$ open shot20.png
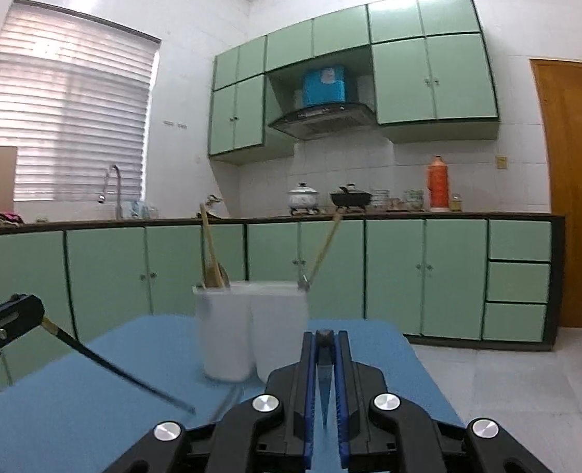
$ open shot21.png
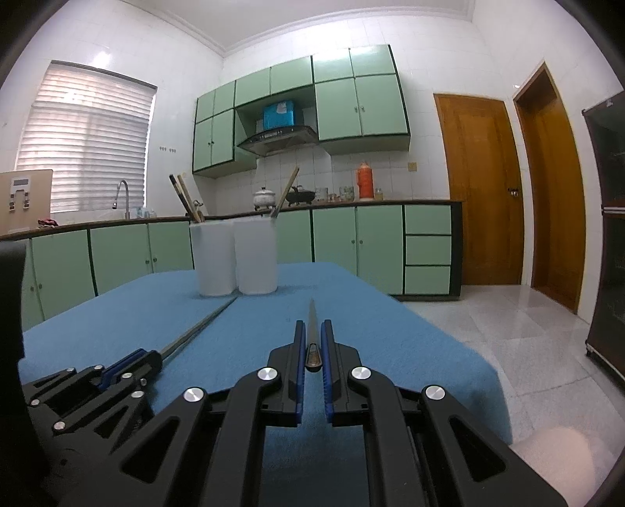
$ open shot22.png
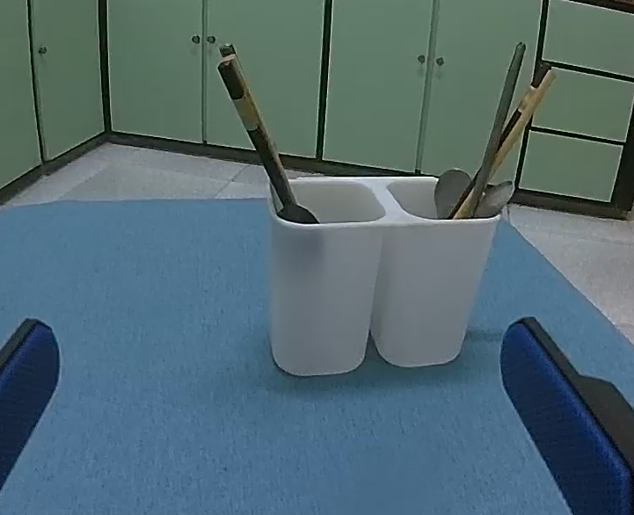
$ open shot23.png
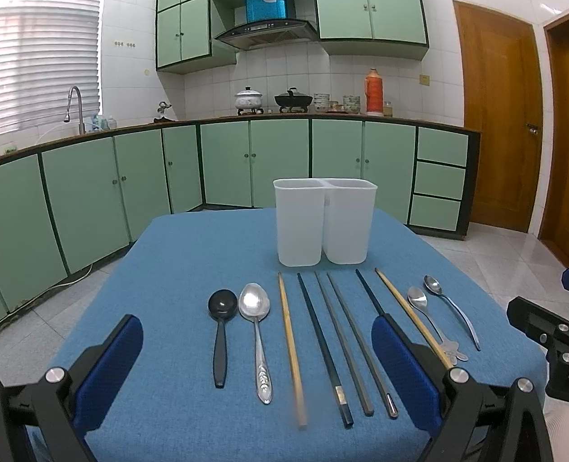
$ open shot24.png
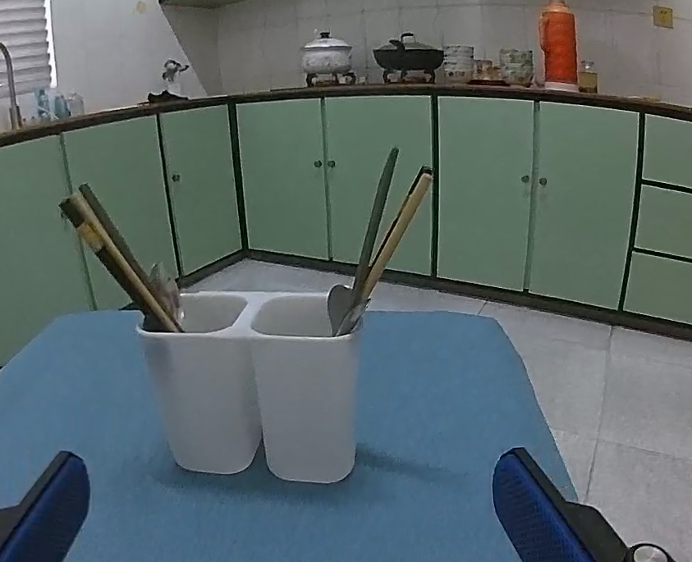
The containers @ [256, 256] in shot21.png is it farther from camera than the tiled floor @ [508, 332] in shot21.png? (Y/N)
N
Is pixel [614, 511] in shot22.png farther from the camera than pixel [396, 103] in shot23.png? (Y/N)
N
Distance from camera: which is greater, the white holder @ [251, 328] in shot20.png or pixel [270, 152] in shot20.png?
pixel [270, 152] in shot20.png
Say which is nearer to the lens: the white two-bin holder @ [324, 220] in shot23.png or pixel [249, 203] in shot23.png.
white two-bin holder @ [324, 220] in shot23.png
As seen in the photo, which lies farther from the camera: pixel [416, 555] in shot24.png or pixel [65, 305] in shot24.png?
pixel [65, 305] in shot24.png
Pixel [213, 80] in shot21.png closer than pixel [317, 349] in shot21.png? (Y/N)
N
